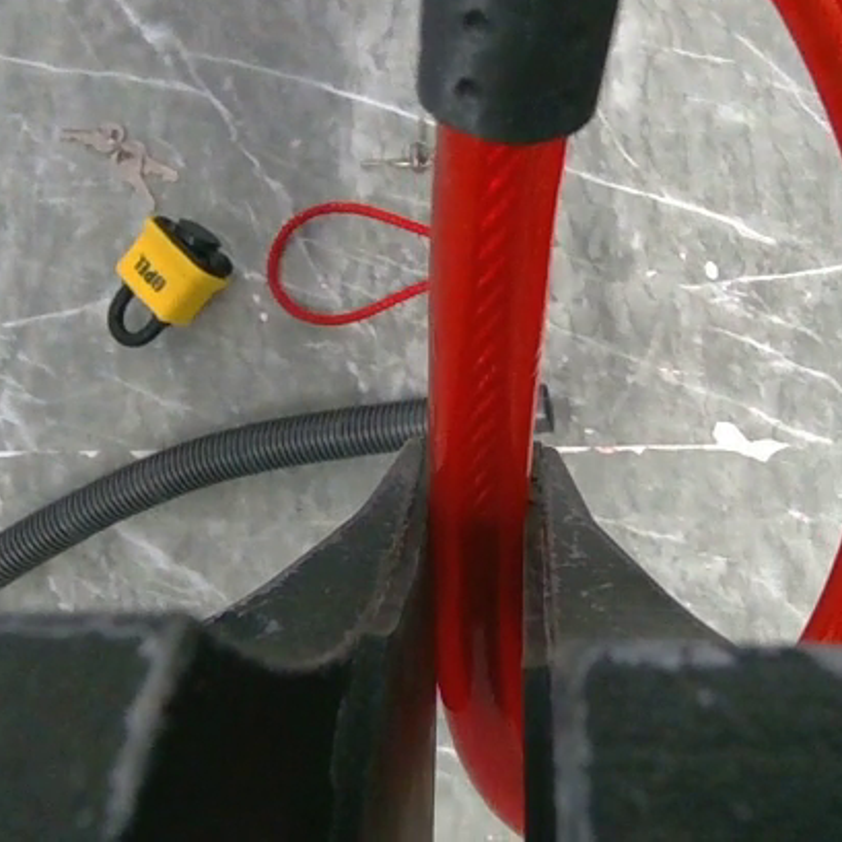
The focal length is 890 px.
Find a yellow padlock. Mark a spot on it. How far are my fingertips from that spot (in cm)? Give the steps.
Where the fingertips would meet: pixel (494, 458), depth ≈ 14.9 cm
Yellow padlock: pixel (171, 270), depth ≈ 43.8 cm
Forward = object depth - fingertip depth = 43.8 - 14.9 = 28.9 cm
Right of the fingertips ≈ -17.1 cm
Down from the fingertips ≈ -5.8 cm
Total distance = sqrt(forward^2 + right^2 + down^2) = sqrt(28.9^2 + (-17.1)^2 + (-5.8)^2) = 34.1 cm
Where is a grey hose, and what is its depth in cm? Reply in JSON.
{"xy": [355, 431], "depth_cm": 42.4}
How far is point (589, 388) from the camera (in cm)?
43.0
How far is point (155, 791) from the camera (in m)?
0.037
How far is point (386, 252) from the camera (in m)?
0.454
